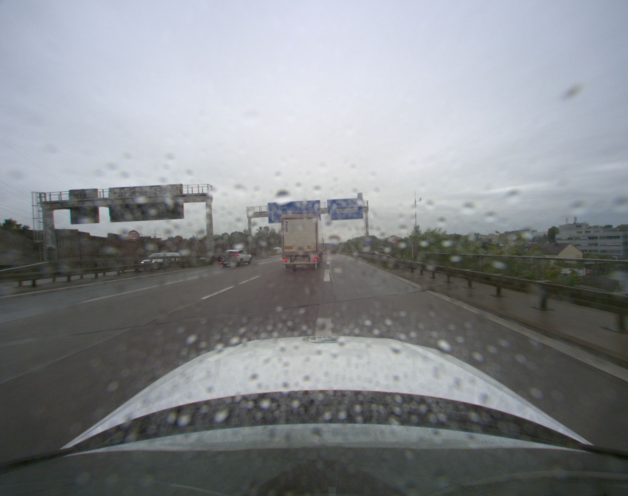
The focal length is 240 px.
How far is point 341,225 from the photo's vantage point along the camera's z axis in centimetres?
1552

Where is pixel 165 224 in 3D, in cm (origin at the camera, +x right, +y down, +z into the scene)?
(-1114, -172, 1803)

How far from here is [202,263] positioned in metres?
23.6

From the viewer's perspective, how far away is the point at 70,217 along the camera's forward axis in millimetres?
29154

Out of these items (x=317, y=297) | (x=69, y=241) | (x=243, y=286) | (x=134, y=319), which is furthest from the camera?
(x=69, y=241)

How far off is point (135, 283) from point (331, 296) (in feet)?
33.1

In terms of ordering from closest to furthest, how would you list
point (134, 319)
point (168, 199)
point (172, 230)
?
1. point (134, 319)
2. point (172, 230)
3. point (168, 199)

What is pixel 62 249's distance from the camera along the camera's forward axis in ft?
100

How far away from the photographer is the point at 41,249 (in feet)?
93.2

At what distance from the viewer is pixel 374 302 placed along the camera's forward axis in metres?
6.45

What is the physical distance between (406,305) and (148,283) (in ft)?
38.1

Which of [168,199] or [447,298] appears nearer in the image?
[447,298]

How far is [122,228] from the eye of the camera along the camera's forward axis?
16.7 m

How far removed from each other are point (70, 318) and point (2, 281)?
7029 mm

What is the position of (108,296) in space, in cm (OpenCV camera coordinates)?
(-719, 167, 845)

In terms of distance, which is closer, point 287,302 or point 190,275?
point 287,302

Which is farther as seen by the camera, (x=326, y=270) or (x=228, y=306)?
(x=326, y=270)

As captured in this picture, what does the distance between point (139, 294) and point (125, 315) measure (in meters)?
3.17

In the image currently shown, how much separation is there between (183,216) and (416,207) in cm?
2562

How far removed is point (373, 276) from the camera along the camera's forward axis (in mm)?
12289

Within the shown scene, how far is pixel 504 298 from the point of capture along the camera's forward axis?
600 centimetres

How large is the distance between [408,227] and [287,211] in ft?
81.2

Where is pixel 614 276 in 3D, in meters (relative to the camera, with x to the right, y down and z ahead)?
(5.88, 0.55, 4.49)
